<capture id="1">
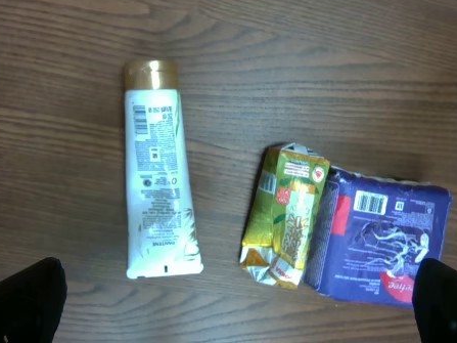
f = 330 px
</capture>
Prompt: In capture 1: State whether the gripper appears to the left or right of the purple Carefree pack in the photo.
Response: left

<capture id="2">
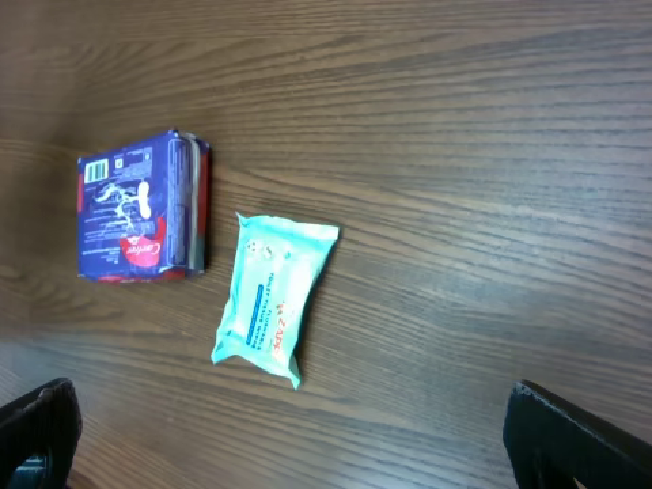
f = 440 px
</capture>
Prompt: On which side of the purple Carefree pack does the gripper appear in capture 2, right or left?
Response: right

